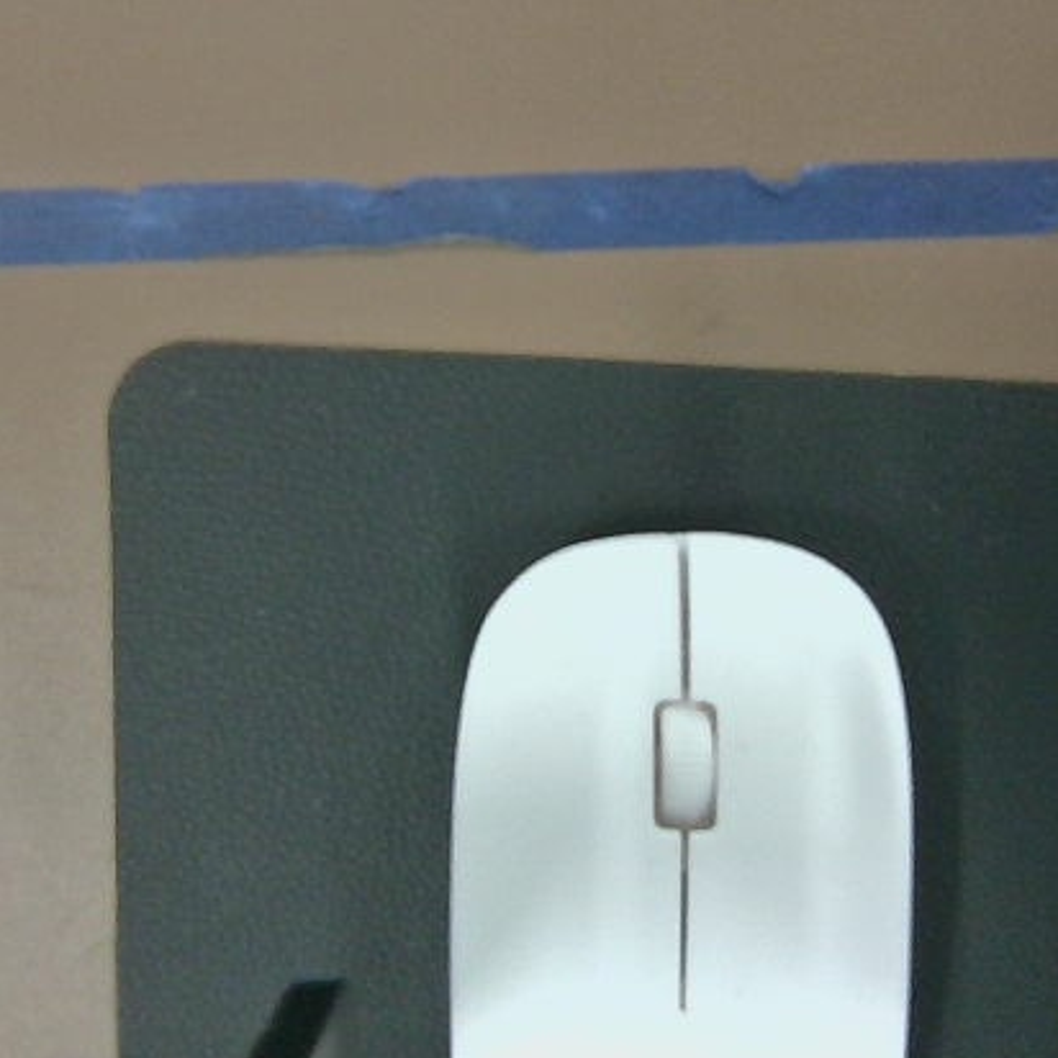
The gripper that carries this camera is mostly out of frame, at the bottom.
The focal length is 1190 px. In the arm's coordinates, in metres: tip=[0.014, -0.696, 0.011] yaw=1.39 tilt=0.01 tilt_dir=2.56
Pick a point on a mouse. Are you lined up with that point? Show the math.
Mouse: at (679, 841)
Where the gripper would land: (709, 1010)
Error right in the picture: about -0.005 m
Error up in the picture: about 0.026 m
Picture right, in the arm's axes = (cos(yaw), sin(yaw)) = (cos(1.39), sin(1.39)) = (0.180, 0.984)
Picture up, in the arm's axes = (-sin(yaw), cos(yaw)) = (-0.984, 0.180)
Move = error right * picture right + error up * picture up = -0.005 * (0.180, 0.984) + 0.026 * (-0.984, 0.180) = (-0.026, 0.000) m
Target = tip + move = (0.014, -0.696) + (-0.026, 0.000) = (-0.012, -0.696) m
Distance to move = sqrt((-0.026)^2 + 0.000^2) = 0.026 m
Lined up (within 0.02 m)? 0.026 >= 0.02, so no
